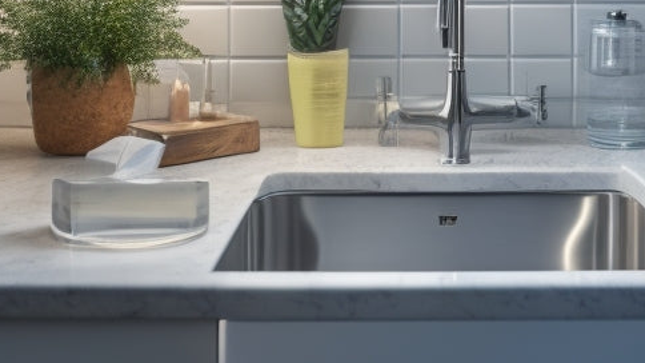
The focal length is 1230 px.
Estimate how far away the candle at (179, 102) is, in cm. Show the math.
Opposite edges: (179, 78), (179, 122)
Real size ≈ 6.5 cm
Apparent size = 122 - 78 = 44 px
Distance from the camera = focal length × real size / apparent size = 1230 × 6.5 / 44 = 181.7 cm
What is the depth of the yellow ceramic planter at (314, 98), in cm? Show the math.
Opposite edges: (318, 52), (318, 148)
Real size ≈ 14.7 cm
Apparent size = 148 - 52 = 96 px
Distance from the camera = focal length × real size / apparent size = 1230 × 14.7 / 96 = 188.3 cm
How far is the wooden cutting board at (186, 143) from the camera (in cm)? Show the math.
Opposite edges: (129, 133), (259, 123)
Real size ≈ 19.1 cm
Apparent size = √((259 - 129)² + (133 - 123)²) = 130 px
Distance from the camera = focal length × real size / apparent size = 1230 × 19.1 / 130 = 180.7 cm
